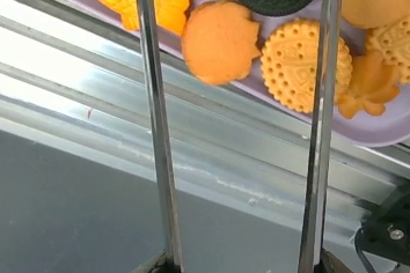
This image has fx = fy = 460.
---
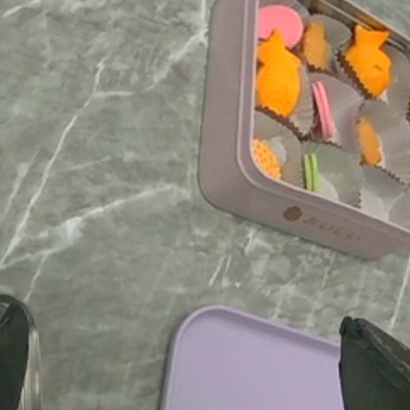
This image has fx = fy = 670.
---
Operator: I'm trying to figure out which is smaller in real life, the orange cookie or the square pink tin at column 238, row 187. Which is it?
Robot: the orange cookie
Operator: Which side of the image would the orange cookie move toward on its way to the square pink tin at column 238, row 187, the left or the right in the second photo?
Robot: left
